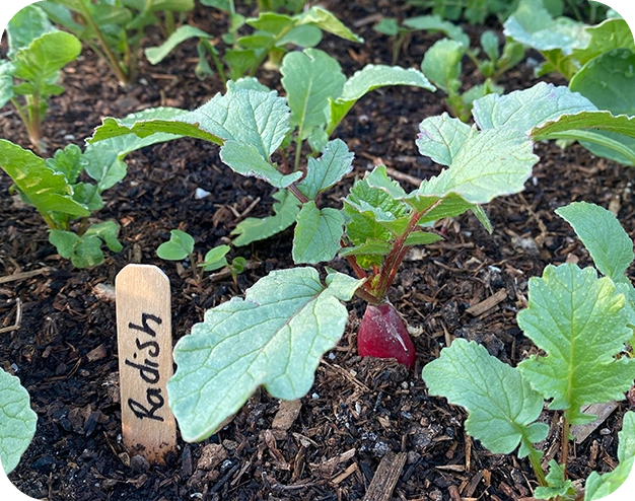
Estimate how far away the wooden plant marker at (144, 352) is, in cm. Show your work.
Edges: (142, 264), (149, 463)
True size across the line of sight: about 6.8 cm
Size in pixels = sqrt((149 - 142)^2 + (463 - 264)^2) = 199 px
Focal length: about 540 px
Depth = focal length * true size / size in pixels = 540 * 6.8 / 199 = 18.5 cm
